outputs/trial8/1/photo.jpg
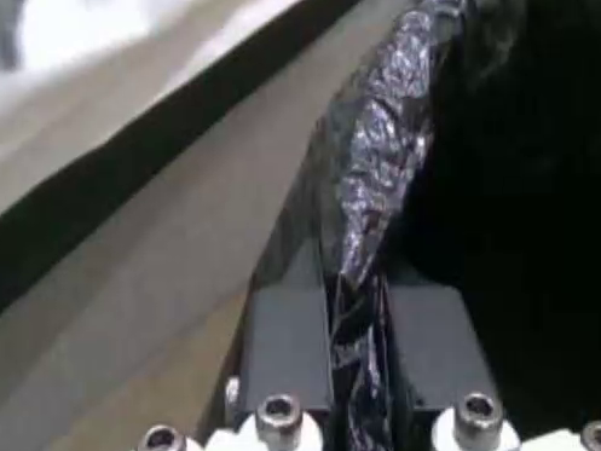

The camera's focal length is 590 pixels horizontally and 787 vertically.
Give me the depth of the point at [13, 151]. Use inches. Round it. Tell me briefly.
The point at [13, 151] sits about 12 inches away.
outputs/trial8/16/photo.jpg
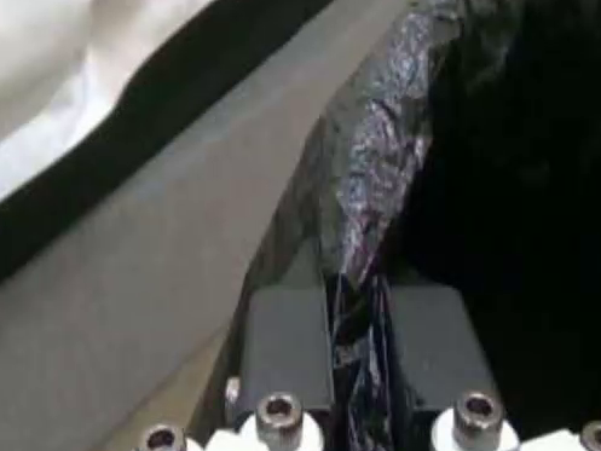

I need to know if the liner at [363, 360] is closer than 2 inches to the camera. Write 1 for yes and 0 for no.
0
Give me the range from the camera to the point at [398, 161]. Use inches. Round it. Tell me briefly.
It's roughly 5 inches from the lens.
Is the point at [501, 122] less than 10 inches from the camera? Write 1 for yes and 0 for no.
1
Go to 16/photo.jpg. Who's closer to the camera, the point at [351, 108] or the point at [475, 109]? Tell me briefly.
It's the point at [351, 108].
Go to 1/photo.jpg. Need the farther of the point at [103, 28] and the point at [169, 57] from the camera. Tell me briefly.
The point at [169, 57].
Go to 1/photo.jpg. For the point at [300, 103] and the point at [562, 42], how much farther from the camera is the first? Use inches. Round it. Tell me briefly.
17 inches.
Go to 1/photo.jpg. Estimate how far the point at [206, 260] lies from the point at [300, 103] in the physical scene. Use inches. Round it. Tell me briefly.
I get 6 inches.
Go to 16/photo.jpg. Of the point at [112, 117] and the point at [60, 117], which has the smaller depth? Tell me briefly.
Pretty sure it's the point at [60, 117].
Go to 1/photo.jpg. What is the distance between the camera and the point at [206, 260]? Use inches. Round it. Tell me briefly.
The camera is 23 inches from the point at [206, 260].
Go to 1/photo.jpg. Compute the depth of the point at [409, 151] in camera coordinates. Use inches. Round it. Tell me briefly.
Approximately 5 inches.
